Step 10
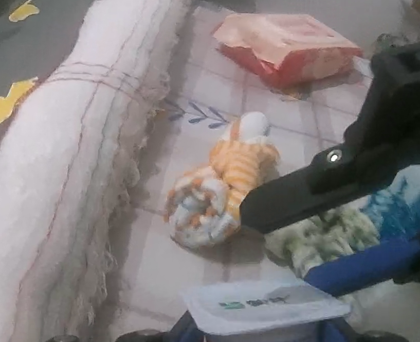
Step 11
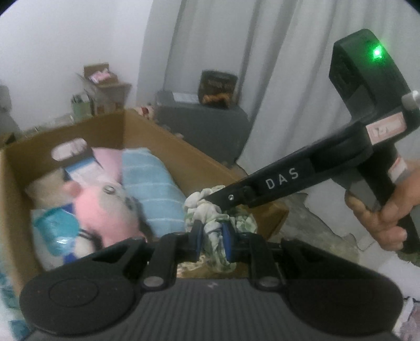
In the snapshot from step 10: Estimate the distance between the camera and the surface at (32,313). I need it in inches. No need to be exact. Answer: Roughly 5 inches from the viewpoint.
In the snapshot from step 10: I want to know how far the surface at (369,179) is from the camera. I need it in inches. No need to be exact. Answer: Estimated at 5 inches.
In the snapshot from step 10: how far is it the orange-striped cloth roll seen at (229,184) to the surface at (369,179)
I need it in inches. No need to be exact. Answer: About 5 inches.
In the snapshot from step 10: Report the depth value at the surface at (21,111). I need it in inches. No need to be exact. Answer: The surface at (21,111) sits about 9 inches away.
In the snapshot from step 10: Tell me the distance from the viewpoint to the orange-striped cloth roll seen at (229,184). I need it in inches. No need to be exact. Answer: About 9 inches.
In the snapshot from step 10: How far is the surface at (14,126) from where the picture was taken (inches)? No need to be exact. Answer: About 8 inches.
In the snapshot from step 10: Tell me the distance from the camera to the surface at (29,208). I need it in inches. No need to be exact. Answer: That's 7 inches.
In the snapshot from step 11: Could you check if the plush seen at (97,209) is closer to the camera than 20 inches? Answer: yep
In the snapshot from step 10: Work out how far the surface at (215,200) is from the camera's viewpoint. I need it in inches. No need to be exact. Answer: It's about 9 inches away.
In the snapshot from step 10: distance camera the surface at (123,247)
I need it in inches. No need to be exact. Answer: 9 inches, roughly.
